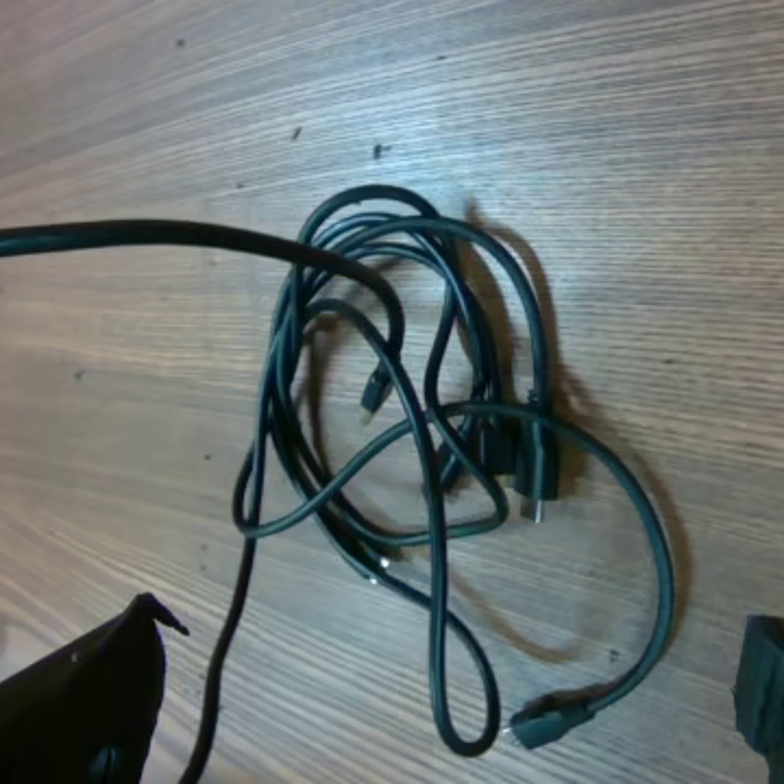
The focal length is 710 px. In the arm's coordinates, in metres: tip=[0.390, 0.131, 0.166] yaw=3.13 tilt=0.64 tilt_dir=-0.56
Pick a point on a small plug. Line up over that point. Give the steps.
Small plug: at (558, 711)
Where the gripper would land: (736, 444)
Error right in the image ≈ -0.064 m
Error up in the image ≈ -0.118 m
Image right, in the arm's axes = (cos(yaw), sin(yaw)) = (cos(3.13), sin(3.13)) = (-1.000, 0.012)
Image up, in the arm's axes = (-sin(yaw), cos(yaw)) = (-0.012, -1.000)
Move = error right · image right + error up · image up = -0.064 · (-1.000, 0.012) + (-0.118) · (-0.012, -1.000) = (0.065, 0.117) m
Goal = tip + move = (0.390, 0.131) + (0.065, 0.117) = (0.455, 0.248) m
Distance to move = √(0.065² + 0.117²) = 0.134 m
Lined up already (within 0.02 m)? 0.134 ≥ 0.02, so no
